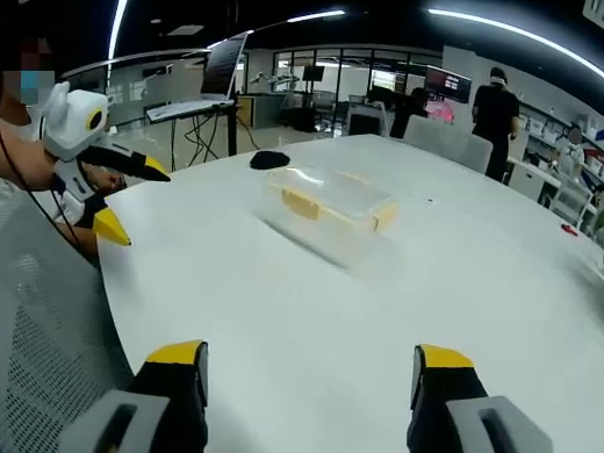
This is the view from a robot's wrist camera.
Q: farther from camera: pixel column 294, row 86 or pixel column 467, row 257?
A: pixel column 294, row 86
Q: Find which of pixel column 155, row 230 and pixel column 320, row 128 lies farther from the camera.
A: pixel column 320, row 128
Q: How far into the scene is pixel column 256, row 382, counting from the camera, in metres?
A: 0.169
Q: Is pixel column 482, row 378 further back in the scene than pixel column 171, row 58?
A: no
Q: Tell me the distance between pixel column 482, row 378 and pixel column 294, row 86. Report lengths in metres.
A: 5.653
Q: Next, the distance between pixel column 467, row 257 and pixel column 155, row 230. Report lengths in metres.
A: 0.504
